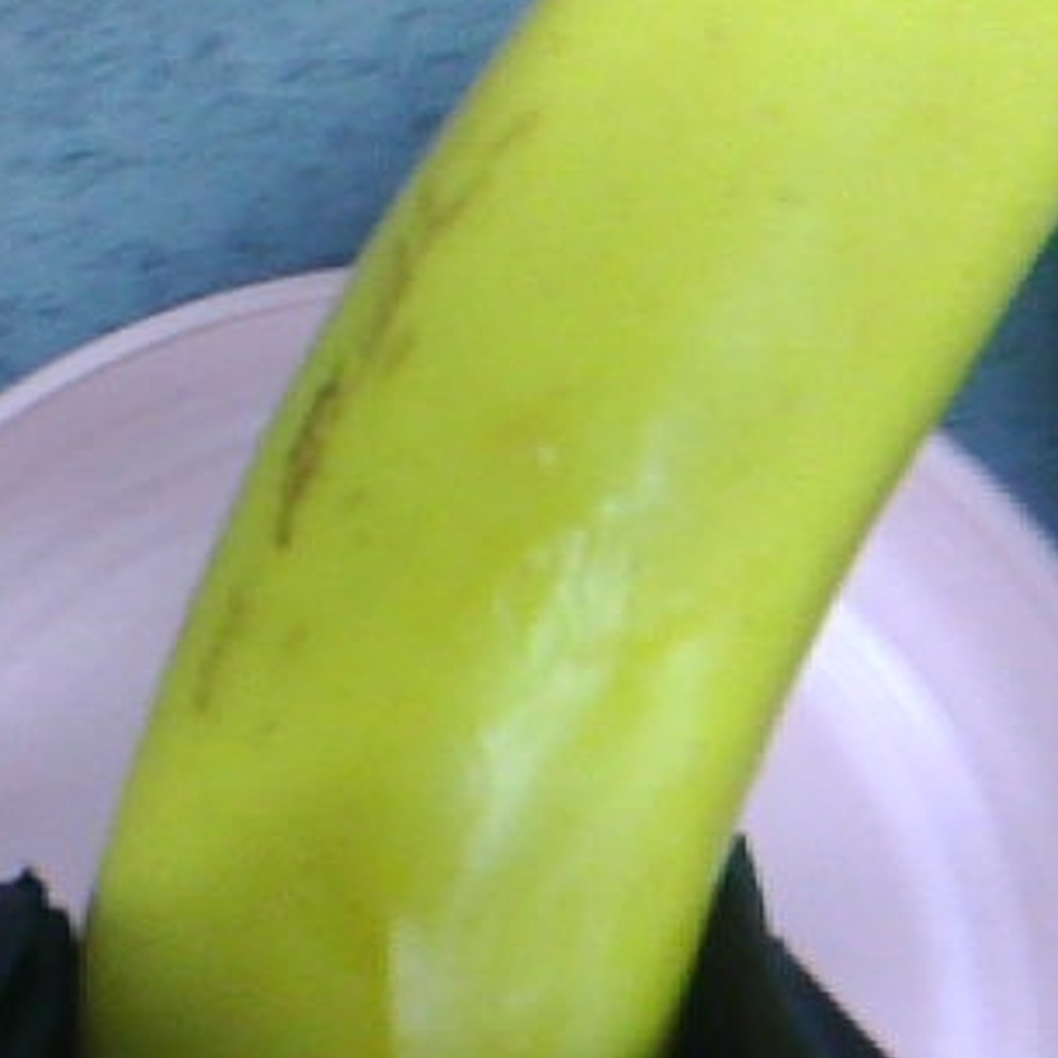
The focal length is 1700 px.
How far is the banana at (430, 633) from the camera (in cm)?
10.6
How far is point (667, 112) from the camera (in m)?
0.10
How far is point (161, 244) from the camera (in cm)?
24.3
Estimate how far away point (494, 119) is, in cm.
10.7
